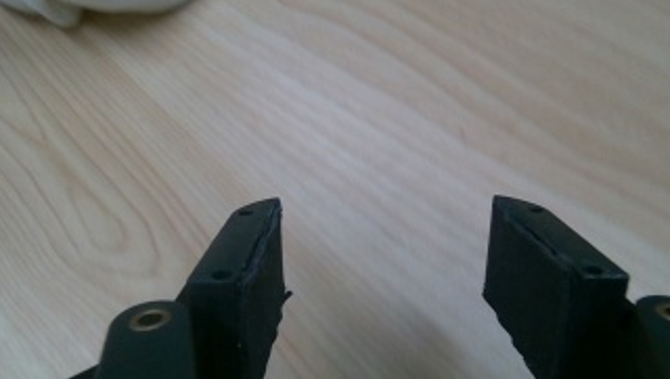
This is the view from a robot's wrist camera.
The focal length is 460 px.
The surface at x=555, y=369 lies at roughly 0.072 meters from the camera.
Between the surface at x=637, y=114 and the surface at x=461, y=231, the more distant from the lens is the surface at x=637, y=114.
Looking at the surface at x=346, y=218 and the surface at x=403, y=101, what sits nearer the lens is the surface at x=346, y=218.
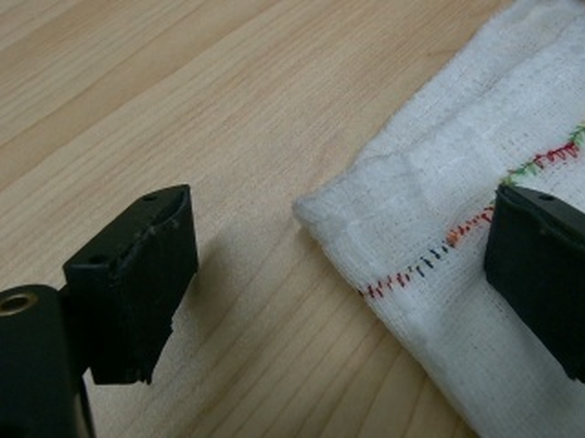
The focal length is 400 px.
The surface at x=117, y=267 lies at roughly 0.065 meters from the camera.
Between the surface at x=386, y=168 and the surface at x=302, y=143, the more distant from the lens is the surface at x=302, y=143.
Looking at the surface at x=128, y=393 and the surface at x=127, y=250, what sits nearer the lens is the surface at x=127, y=250.
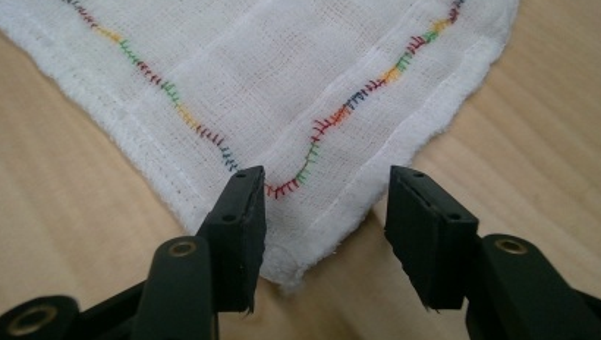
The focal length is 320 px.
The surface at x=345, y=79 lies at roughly 0.120 meters from the camera.
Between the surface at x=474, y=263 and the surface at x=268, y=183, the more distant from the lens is the surface at x=268, y=183.
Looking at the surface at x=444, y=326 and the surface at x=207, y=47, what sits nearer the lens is the surface at x=444, y=326.
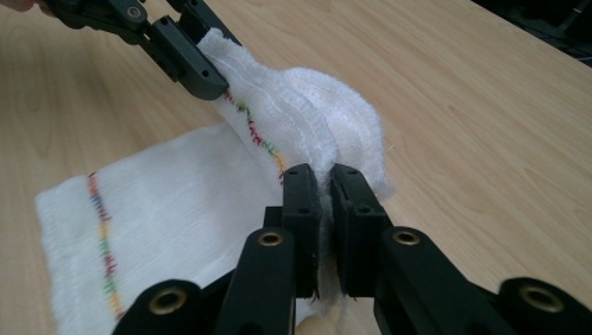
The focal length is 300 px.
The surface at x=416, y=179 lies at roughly 0.213 meters from the camera.
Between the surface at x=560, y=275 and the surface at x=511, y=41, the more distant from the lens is the surface at x=511, y=41.
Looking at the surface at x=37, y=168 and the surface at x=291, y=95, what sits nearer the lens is the surface at x=291, y=95.
